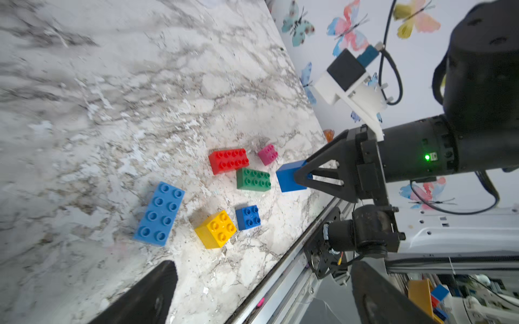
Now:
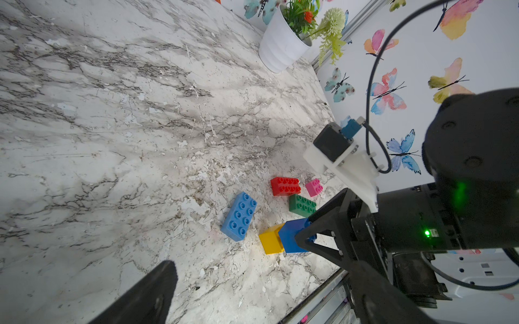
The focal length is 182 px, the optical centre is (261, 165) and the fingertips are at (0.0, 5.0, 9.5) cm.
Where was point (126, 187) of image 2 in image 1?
out of view
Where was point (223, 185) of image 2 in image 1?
[131, 177]
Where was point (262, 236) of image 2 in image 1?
[199, 229]
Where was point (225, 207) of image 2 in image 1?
[137, 206]
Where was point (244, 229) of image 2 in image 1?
[164, 232]
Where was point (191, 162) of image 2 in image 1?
[64, 154]
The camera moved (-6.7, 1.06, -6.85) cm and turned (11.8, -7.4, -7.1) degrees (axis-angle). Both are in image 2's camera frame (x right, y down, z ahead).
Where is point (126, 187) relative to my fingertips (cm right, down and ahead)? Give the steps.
Same point in image 1: out of view, so can't triangulate
Depth by eye ≈ 21.4 cm
Right of the camera = (x - centre x) * depth / focal length = (126 - 261) * 21.4 / 182 = -15.9 cm
Down from the camera = (y - centre y) * depth / focal length = (187 - 165) * 21.4 / 182 = 2.6 cm
From the fingertips = (right, down, depth) - fingertips = (-15.9, 2.6, 21.4) - (0.0, 5.0, 9.5) = (-15.9, -2.4, 11.9) cm
Is that point where the fingertips would close? no
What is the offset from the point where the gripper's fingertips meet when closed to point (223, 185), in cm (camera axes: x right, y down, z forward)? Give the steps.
Same point in image 1: (131, 177)
Lens distortion: small
Corrected for the turn = (131, 177) rotated by (-11.8, 7.4, 7.1) degrees = (158, 199)
Parallax in x = 158 - 223 = -65 px
Pixels from centre = 158 - 261 = -103 px
Depth = (focal length * move right - pixels from centre * move ahead) / parallax = (182 * (-6.7) - (-103) * (-6.85)) / (-65) = (-1219.4 - 705.55) / (-65) = -1924.95 / (-65) = 29.6 cm
Right of the camera ≈ -6.2 cm
Down from the camera ≈ 3.1 cm
From the fingertips = (right, down, depth) - fingertips = (-6.2, 3.1, 29.6) - (0.0, 5.0, 9.5) = (-6.2, -1.9, 20.1) cm
Is that point where the fingertips would close? no
